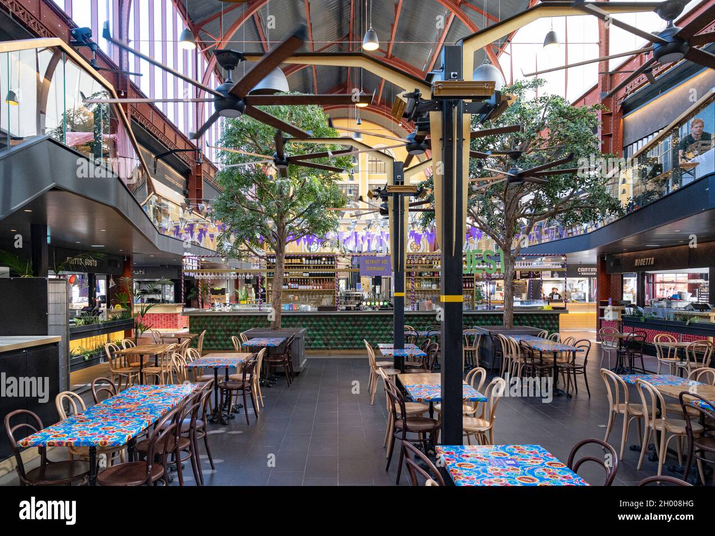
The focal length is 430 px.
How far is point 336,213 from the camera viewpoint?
962 cm

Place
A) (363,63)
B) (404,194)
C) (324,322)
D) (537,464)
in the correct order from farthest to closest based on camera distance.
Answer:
(324,322) → (404,194) → (363,63) → (537,464)

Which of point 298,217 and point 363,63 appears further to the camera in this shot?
point 298,217

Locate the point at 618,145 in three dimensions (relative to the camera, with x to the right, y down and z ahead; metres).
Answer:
(9.02, -4.25, 15.05)

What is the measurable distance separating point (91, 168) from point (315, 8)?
535 inches

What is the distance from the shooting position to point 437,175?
3.70 metres

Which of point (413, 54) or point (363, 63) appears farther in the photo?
point (413, 54)

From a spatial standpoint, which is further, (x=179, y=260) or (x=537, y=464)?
(x=179, y=260)

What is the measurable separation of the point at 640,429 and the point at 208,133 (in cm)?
1986

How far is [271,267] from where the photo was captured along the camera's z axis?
13.6 metres

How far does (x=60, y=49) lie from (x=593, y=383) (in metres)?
9.62

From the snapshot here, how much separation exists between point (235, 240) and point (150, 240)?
1945 mm

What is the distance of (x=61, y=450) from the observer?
4.77 metres

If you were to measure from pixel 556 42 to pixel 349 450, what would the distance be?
25.6 ft

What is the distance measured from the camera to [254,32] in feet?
55.1

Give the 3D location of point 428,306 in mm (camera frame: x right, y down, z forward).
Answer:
(1922, 1051, 11841)

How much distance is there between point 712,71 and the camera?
11.2 m

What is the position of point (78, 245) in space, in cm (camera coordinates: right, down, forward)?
(-708, -58, 1098)

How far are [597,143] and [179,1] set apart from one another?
13887 millimetres

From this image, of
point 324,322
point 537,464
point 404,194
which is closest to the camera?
point 537,464

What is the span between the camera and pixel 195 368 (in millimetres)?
7262

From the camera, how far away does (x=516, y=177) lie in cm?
652

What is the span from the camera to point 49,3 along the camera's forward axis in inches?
350
